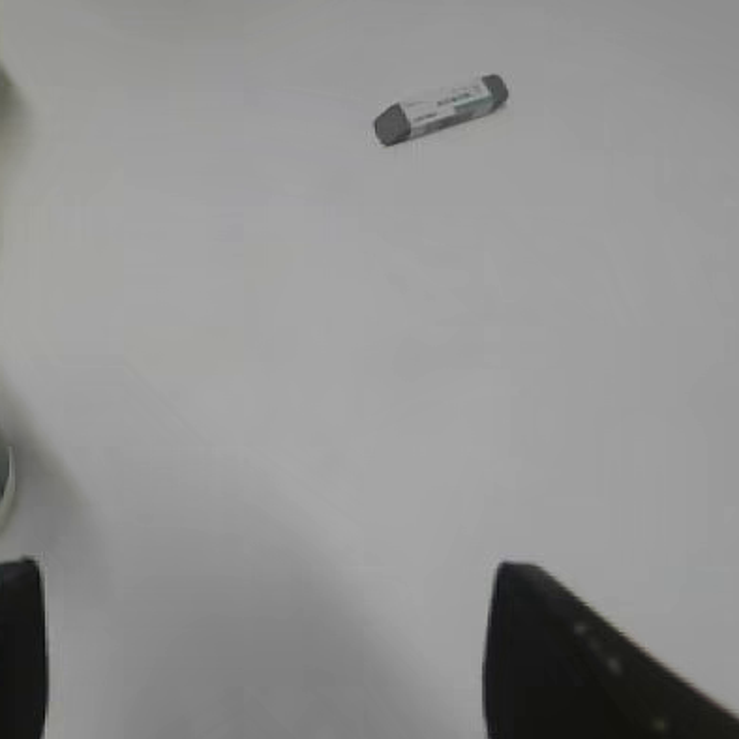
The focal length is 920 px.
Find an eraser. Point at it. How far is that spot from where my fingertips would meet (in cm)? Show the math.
Where the fingertips would meet: at (264, 656), depth ~ 12.0 cm
Eraser: at (424, 115), depth ~ 42.3 cm
Forward = object depth - fingertip depth = 42.3 - 12.0 = 30.3 cm
Right of the fingertips ~ 8.0 cm
Down from the fingertips ~ -15.8 cm
Straight-line distance = sqrt(forward**2 + right**2 + down**2) = sqrt(30.3**2 + 8.0**2 + (-15.8)**2) = 35.1 cm
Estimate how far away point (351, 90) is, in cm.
43.6
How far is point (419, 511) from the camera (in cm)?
36.3
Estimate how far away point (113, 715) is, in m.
0.328
